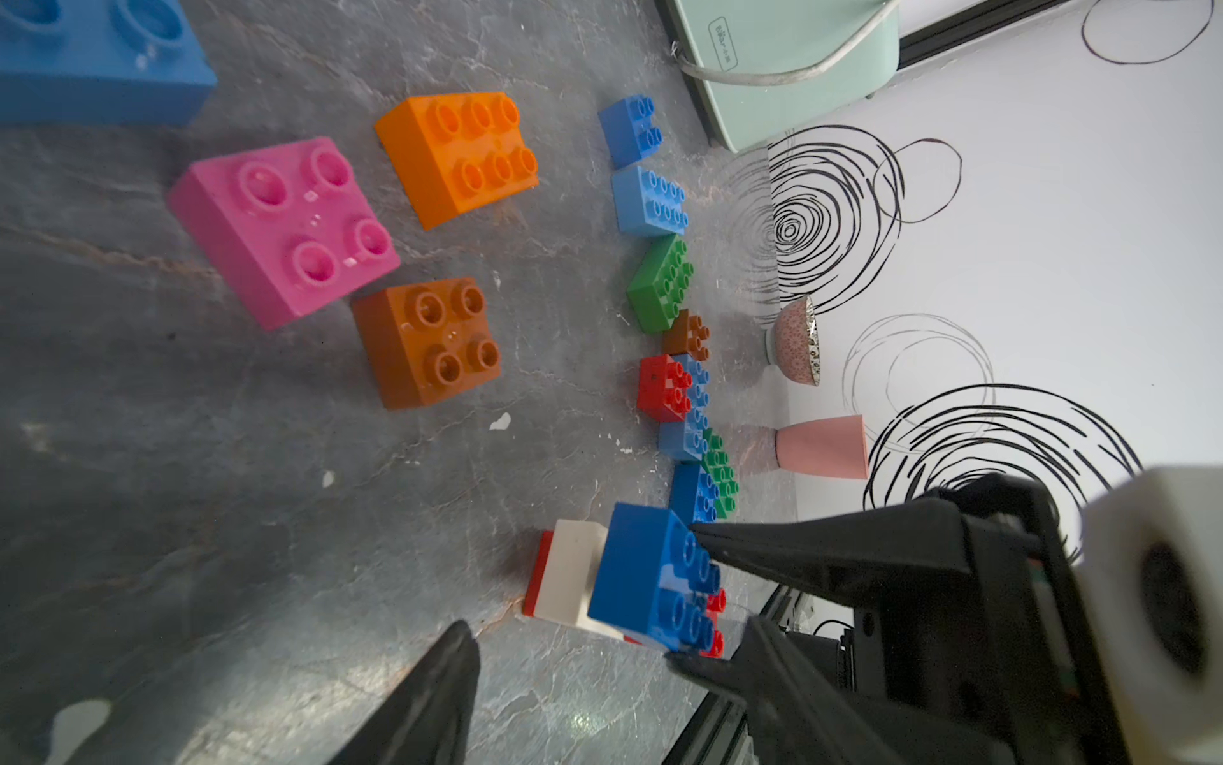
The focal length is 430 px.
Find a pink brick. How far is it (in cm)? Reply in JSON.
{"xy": [274, 211], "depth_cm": 8.9}
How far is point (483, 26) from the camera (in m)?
0.180
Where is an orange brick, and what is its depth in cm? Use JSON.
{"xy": [452, 139], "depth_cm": 13.6}
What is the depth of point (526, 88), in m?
0.200
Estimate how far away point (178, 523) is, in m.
0.089
